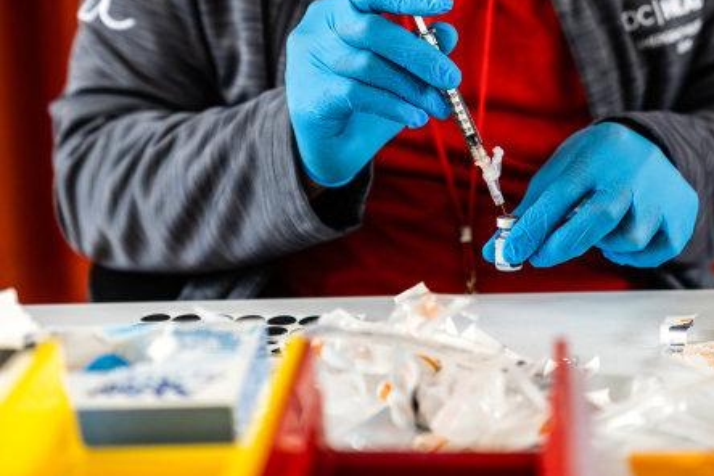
Input: Please tell me the depth of the syringe at pixel (470, 129) as seen from the camera. (in millimetres) Tell me briefly.
Output: Close to 880 millimeters.
Input: Length of the straight line joining the point at (172, 156) and the red plastic tray at pixel (430, 467) in millimetres? Tell me briefly.
Output: The distance is about 442 millimeters.
Input: How much deeper does the small glass vial at pixel (502, 240) sit in the image than the red plastic tray at pixel (430, 467) in millimetres? Tell me briefly.
Output: The gap is 267 millimeters.
Input: Depth estimate for the syringe barrel at pixel (462, 116), please. (in millimetres) Tell me briefly.
Output: Somewhere near 874 millimeters.
Input: Estimate the camera's range to the point at (277, 208). (in millimetres) Tell me briefly.
Output: The camera is 953 millimeters from the point at (277, 208).
Input: Determine whether the point at (335, 37) or the point at (119, 389) is closer to the camera. Tell me briefly.
Output: The point at (119, 389), by the look of it.
Input: how far away is the blue nitrile glove at pixel (603, 203) from the camera in this shot
(in millimetres) Tell me briefly.
Output: The depth is 902 millimeters.
Input: Quick one: depth of the point at (172, 156) in millimetres? Tell me briefly.
Output: 1001 millimeters from the camera.
